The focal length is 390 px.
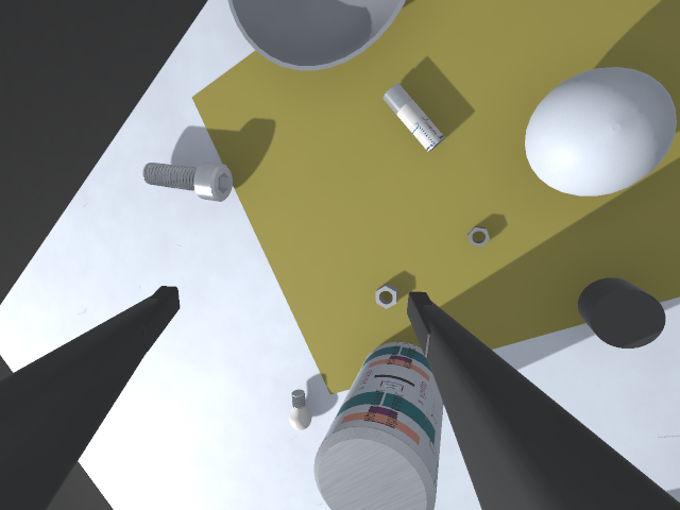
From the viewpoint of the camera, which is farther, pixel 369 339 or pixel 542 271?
pixel 369 339

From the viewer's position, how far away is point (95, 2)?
1051mm

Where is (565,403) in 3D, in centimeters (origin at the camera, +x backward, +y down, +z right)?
(-28.9, 10.6, 16.1)

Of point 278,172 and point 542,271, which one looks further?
point 278,172

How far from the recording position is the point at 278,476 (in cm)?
37.9

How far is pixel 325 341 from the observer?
1.100 ft

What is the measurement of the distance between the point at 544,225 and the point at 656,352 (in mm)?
109

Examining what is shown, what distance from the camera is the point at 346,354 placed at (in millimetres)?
332

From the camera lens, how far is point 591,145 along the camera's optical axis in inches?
7.80

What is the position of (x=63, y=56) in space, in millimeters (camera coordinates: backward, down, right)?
(-1117, -588, -822)

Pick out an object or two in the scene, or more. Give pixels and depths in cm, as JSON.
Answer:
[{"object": "bolt", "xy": [192, 179], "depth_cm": 31.4}, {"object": "cylinder", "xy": [622, 312], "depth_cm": 24.2}, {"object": "can", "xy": [385, 436], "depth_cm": 20.1}, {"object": "battery", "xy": [413, 117], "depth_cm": 26.7}, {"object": "nut", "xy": [381, 300], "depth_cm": 30.9}, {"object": "ball", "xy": [600, 131], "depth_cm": 19.5}]

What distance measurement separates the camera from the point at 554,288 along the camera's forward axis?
0.276 meters

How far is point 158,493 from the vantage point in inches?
17.10

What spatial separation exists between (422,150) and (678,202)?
0.157 metres

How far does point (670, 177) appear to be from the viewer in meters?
0.246

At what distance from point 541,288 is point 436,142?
125 millimetres

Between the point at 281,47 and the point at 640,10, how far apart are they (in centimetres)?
22.1
